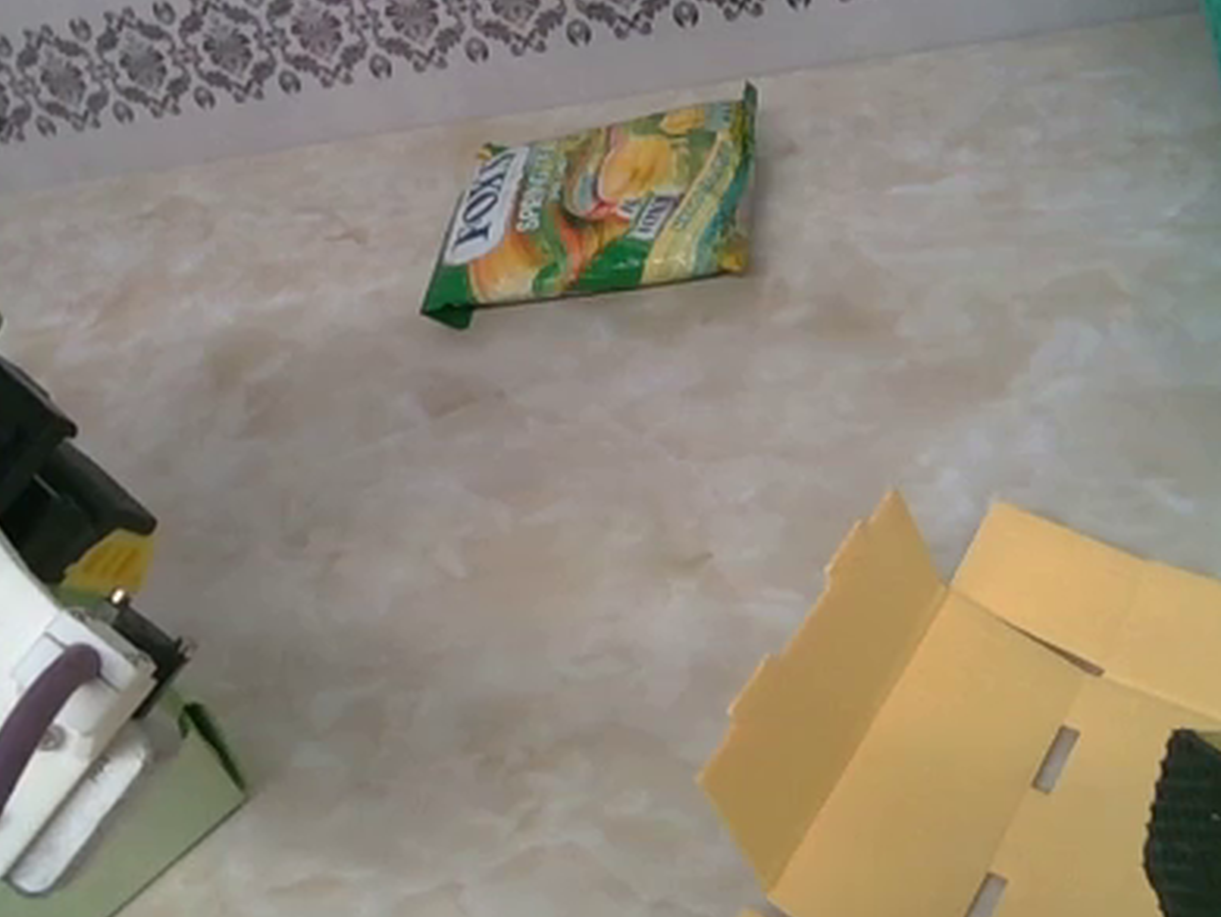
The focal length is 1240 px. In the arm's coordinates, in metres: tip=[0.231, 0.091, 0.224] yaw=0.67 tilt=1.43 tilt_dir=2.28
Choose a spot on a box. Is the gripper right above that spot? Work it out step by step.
Box: pixel (934, 771)
Where the gripper would land: below the image
Gap right in the image ≈ 0.042 m
Gap up in the image ≈ 0.135 m
Image right, in the arm's axes = (cos(yaw), sin(yaw)) = (cos(0.67), sin(0.67)) = (0.784, 0.621)
Image up, in the arm's axes = (-sin(yaw), cos(yaw)) = (-0.621, 0.784)
Move = gap right × image right + gap up × image up = 0.042 × (0.784, 0.621) + 0.135 × (-0.621, 0.784) = (-0.051, 0.132) m
Target = tip + move = (0.231, 0.091) + (-0.051, 0.132) = (0.180, 0.223) m
Distance to move = √((-0.051)² + 0.132²) = 0.142 m
Lined up (within 0.02 m)? 0.142 ≥ 0.02, so no
